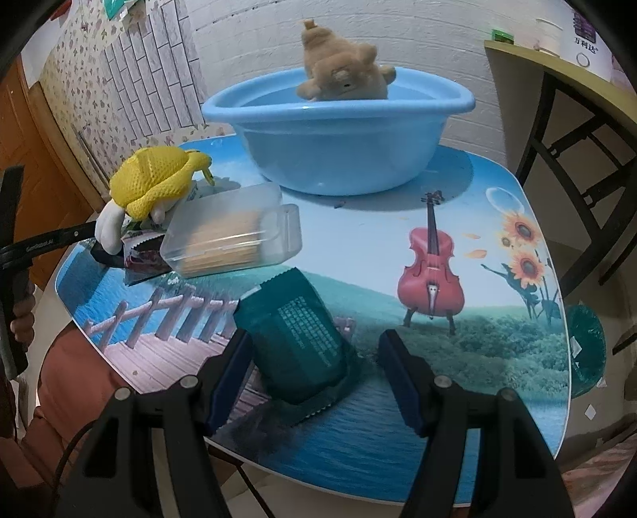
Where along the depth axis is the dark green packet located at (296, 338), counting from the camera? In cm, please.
12.4
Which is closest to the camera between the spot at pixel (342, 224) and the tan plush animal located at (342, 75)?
tan plush animal located at (342, 75)
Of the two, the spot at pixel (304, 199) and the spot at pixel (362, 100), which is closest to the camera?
spot at pixel (362, 100)
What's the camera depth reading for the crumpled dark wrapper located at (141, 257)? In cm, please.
15.4
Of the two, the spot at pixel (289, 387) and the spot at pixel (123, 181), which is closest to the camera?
spot at pixel (289, 387)
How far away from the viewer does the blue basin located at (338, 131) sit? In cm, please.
13.1
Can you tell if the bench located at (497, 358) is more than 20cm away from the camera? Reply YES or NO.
NO.
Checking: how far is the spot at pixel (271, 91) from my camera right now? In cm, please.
24.9
